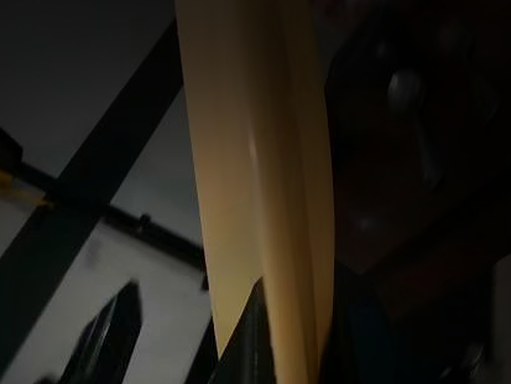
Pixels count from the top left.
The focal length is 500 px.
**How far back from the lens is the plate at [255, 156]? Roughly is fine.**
62 mm.

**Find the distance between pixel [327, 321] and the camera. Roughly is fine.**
76 mm.

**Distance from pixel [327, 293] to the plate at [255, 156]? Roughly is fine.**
28 mm.

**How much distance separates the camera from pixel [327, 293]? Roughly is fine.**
78 mm.

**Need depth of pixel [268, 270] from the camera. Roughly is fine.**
64 mm.

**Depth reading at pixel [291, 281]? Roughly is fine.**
63 mm.

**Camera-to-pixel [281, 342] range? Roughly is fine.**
64 mm.

